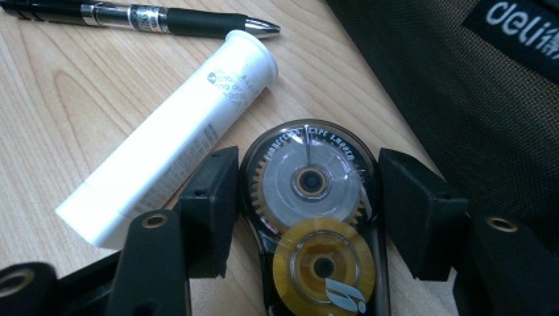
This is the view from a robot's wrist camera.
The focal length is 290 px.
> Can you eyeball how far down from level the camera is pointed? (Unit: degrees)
65
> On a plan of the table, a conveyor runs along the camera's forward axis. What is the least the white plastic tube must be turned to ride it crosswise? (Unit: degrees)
53
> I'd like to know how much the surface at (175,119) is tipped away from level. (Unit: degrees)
8
